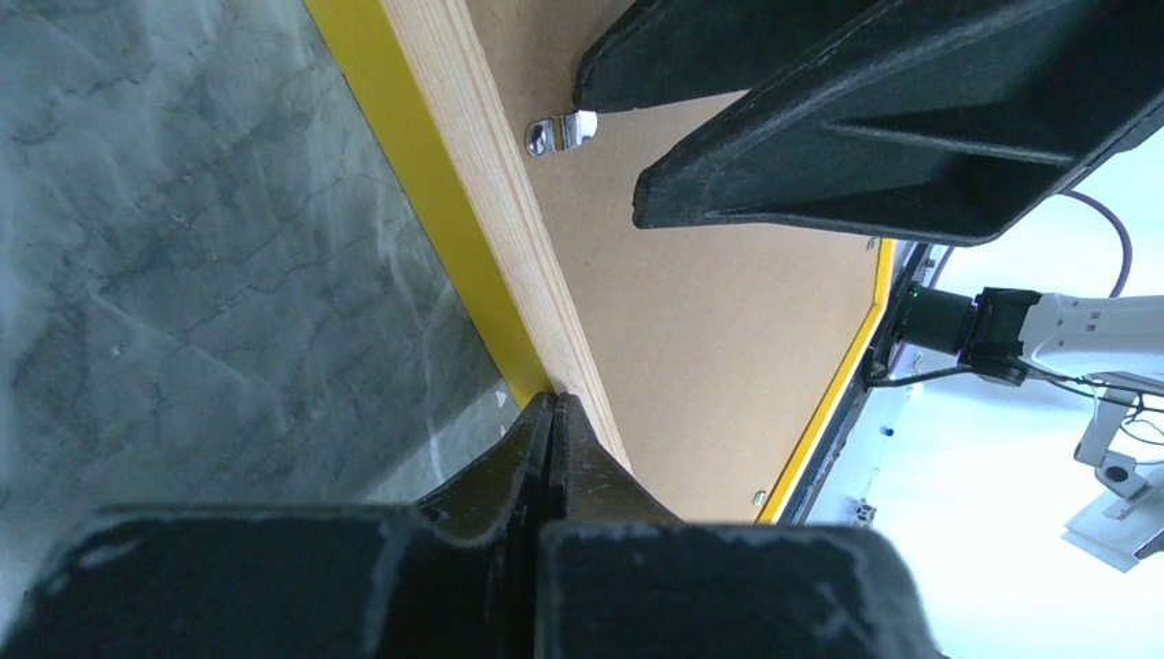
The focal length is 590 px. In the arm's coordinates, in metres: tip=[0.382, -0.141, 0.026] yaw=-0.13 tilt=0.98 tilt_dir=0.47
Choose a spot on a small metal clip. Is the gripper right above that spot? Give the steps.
Small metal clip: at (555, 133)
Going straight down, the gripper lands at: (506, 381)
Offset right in the image ≈ 0.011 m
Offset up in the image ≈ 0.063 m
Image right, in the arm's axes = (cos(yaw), sin(yaw)) = (cos(-0.13), sin(-0.13)) = (0.992, -0.130)
Image up, in the arm's axes = (-sin(yaw), cos(yaw)) = (0.130, 0.992)
Move = offset right × image right + offset up × image up = 0.011 × (0.992, -0.130) + 0.063 × (0.130, 0.992) = (0.019, 0.061) m
Target = tip + move = (0.382, -0.141) + (0.019, 0.061) = (0.401, -0.080) m
Distance to move = √(0.019² + 0.061²) = 0.064 m
Lined up (within 0.02 m)? 0.064 ≥ 0.02, so no
